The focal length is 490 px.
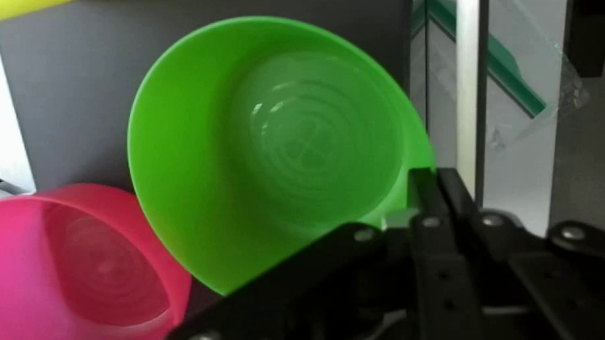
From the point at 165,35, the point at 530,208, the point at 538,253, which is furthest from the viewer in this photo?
the point at 530,208

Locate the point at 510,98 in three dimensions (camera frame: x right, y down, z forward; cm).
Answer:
(18.8, -6.4, 42.2)

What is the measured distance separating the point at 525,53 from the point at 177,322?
35.0 centimetres

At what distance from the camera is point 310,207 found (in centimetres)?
22.5

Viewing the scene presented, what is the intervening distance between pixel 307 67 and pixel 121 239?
0.16 m

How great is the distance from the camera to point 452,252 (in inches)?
4.18

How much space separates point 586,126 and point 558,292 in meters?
1.24

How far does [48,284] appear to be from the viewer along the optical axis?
0.29m

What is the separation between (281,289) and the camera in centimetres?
10.2

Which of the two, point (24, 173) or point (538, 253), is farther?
point (24, 173)

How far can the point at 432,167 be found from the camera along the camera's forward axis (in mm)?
160

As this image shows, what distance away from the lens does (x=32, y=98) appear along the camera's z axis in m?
0.26

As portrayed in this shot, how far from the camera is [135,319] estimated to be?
11.58 inches

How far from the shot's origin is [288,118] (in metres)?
0.21

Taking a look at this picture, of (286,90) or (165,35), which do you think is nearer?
(286,90)

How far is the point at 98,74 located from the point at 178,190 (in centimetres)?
9.1

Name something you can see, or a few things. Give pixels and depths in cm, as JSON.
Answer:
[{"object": "oven handle", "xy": [468, 58], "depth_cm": 21.4}, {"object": "green plastic bowl", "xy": [310, 138], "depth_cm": 21.2}]

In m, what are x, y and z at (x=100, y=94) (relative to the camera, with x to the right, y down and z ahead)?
(-0.101, -0.038, 0.255)
